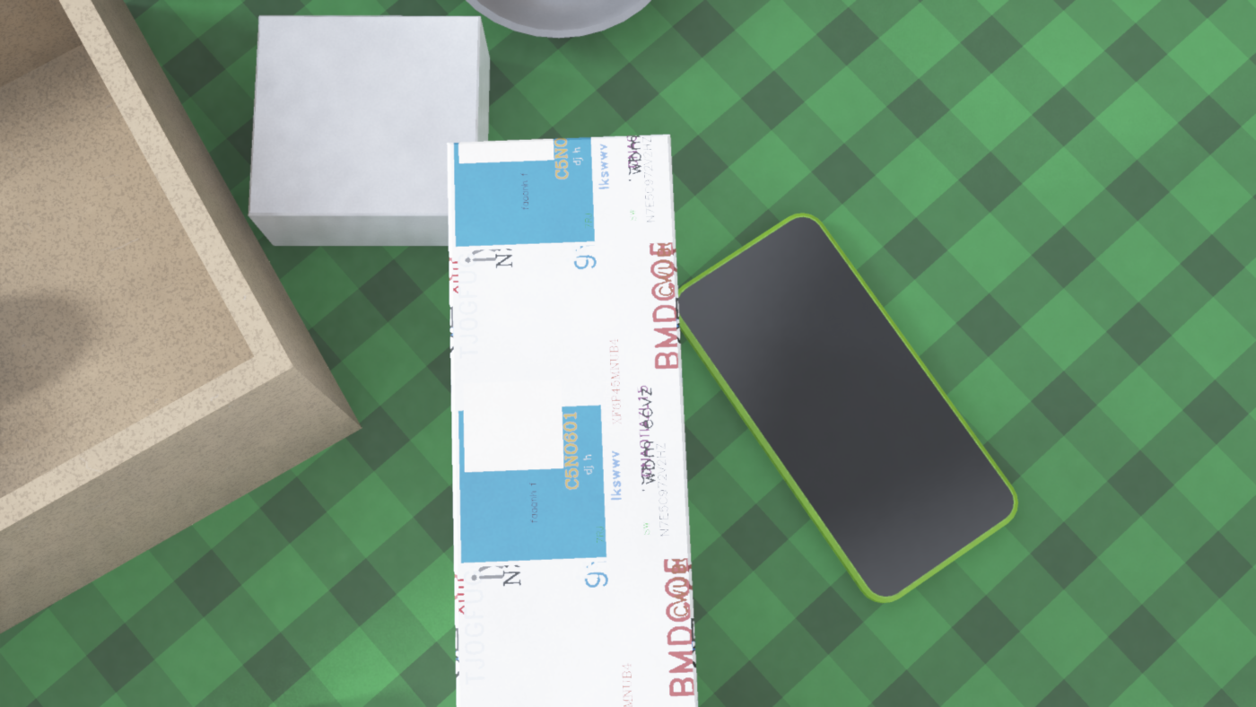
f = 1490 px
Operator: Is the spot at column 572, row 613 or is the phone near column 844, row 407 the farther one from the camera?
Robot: phone near column 844, row 407
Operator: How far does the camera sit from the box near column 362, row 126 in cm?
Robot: 54.6
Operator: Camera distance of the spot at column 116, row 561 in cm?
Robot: 54.6
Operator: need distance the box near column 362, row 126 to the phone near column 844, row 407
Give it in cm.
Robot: 20.6
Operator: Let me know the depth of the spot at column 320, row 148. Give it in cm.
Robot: 54.5
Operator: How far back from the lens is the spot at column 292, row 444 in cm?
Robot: 53.2
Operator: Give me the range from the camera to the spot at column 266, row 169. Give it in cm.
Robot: 54.3
